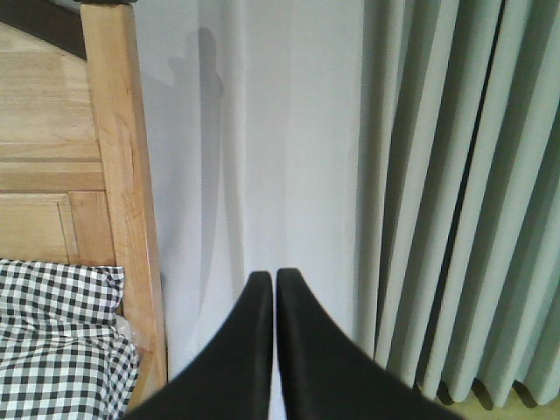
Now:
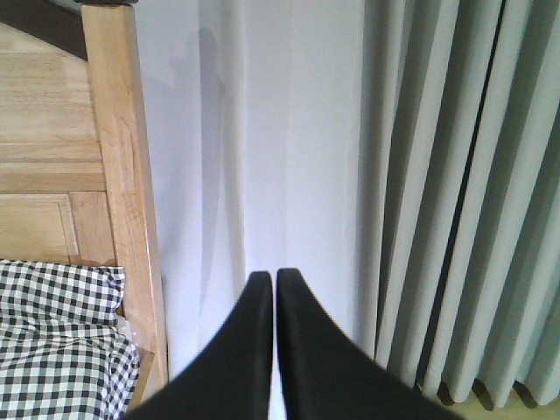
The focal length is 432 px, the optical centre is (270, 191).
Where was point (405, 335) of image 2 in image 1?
[405, 335]
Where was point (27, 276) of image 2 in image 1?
[26, 276]
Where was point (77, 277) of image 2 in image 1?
[76, 277]
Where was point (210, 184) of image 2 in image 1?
[209, 183]
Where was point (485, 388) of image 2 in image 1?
[484, 387]
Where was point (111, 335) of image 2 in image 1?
[110, 335]
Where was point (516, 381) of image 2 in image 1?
[516, 381]
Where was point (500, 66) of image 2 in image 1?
[500, 66]
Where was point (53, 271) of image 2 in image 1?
[52, 271]
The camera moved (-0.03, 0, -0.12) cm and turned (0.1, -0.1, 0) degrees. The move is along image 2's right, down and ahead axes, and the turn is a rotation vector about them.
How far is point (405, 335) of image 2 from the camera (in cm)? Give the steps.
Same point in image 1: (405, 335)
Lens distortion: small
Without the rotation = (405, 335) rotated by (-0.1, 0.1, 0) degrees = (406, 336)
Disparity in x = 406 - 405 = 1 px, too small to triangulate
Depth ~ 115.1 cm
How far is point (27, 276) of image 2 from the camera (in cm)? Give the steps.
Same point in image 1: (26, 276)
Lens distortion: small
Without the rotation = (26, 276) rotated by (-0.1, 0.1, 0) degrees = (27, 277)
Disparity in y = 277 - 276 = 1 px, too small to triangulate
Depth ~ 74.9 cm
